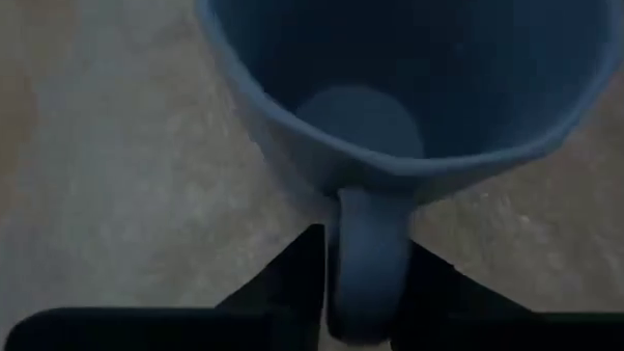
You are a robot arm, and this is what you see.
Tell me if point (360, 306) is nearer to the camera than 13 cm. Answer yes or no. Yes
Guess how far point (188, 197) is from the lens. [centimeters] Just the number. 15.8
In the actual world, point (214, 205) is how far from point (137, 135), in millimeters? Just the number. 55
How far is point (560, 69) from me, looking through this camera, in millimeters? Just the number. 80
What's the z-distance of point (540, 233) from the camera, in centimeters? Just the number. 15.4
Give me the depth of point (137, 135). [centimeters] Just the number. 16.9
